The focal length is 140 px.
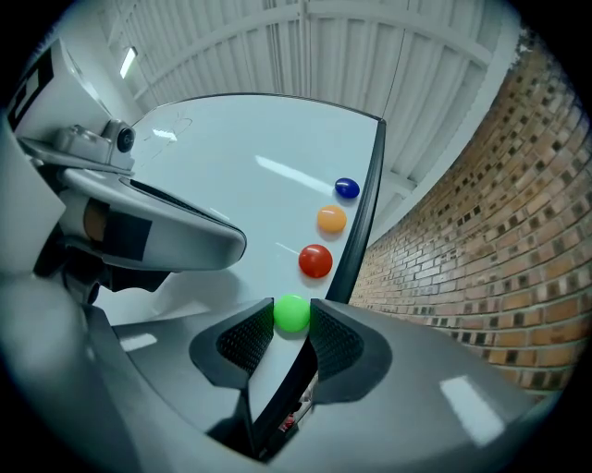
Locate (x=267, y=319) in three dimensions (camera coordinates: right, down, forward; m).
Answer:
(-0.023, 0.070, 0.103)

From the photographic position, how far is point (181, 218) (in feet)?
0.173

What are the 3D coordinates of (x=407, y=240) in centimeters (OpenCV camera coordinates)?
(100.9, 6.1, 106.1)

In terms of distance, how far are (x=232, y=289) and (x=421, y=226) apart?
1353 mm

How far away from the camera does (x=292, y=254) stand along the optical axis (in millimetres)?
126

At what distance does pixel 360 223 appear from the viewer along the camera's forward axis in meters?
0.138

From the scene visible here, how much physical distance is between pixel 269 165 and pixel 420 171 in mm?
1805

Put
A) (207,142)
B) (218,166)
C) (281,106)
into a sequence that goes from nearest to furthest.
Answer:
1. (218,166)
2. (207,142)
3. (281,106)

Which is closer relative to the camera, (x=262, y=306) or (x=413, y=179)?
(x=262, y=306)

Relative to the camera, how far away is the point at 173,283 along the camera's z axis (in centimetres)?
11.1

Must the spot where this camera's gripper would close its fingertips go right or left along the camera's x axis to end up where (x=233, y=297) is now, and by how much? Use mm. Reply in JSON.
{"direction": "left", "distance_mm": 47}

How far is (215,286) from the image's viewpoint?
0.113 m

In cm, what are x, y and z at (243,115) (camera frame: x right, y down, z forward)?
(-11.5, -26.5, 24.4)

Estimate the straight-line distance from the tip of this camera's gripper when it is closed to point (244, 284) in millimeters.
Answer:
40

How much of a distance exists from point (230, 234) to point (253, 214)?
6.9cm

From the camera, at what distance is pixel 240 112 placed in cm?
25.3

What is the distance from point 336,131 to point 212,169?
0.714ft

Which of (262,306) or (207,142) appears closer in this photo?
(262,306)

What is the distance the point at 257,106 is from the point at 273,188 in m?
0.289

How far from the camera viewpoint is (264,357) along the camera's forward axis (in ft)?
0.298

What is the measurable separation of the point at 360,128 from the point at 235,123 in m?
0.252

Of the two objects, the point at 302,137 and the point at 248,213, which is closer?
the point at 248,213

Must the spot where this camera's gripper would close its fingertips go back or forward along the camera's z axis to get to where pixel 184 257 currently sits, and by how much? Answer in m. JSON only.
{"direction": "back", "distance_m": 0.050}

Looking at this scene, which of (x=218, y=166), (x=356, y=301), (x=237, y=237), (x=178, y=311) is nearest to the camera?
(x=237, y=237)

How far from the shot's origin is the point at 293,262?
12.3 centimetres

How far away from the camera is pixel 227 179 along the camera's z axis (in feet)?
0.533

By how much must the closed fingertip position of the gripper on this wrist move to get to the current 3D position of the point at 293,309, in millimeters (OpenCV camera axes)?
(5, 12, 5)
